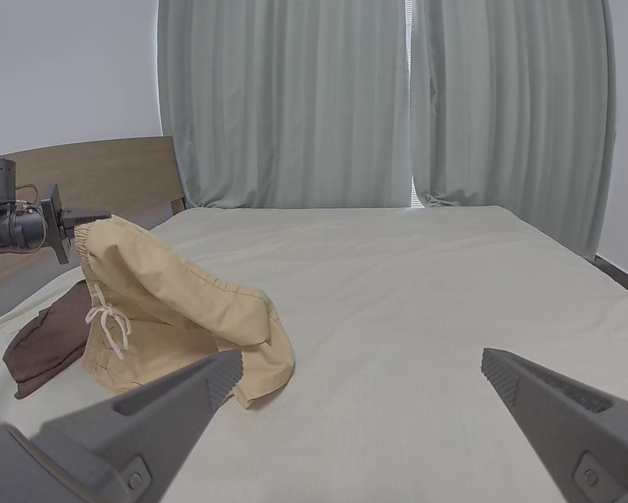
What's the front-to-back distance from the spot at pixel (292,408) to the spot at pixel (327,206), relative to the camera? A rough figure will do.
About 1.12 metres.
Give me the depth of the spot at pixel (220,61). A rough figure will do.
About 1.23 metres.
What's the distance from my viewpoint to the spot at pixel (521,30)? A rough figure will do.
About 0.79 metres.
